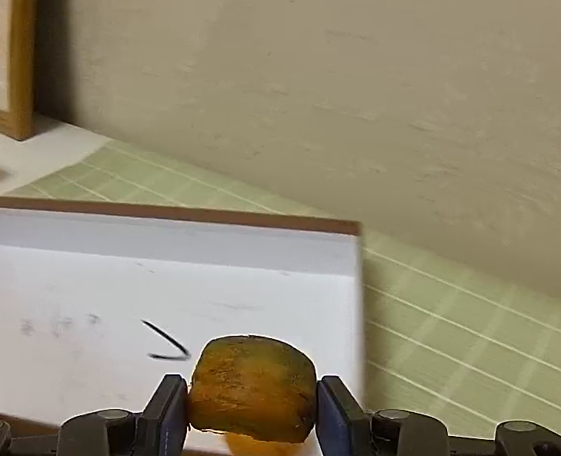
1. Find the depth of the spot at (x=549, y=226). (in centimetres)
40.6cm from the camera.
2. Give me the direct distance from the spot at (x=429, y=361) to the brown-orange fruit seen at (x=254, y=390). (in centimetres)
Approximately 24.4cm.
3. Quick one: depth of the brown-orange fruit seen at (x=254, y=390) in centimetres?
Approximately 12.7cm.
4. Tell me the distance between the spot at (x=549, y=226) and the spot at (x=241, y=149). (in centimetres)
Roughly 30.3cm.
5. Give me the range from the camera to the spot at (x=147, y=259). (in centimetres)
The depth is 43.0cm.
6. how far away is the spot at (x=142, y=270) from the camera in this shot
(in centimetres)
It's about 41.9cm away.
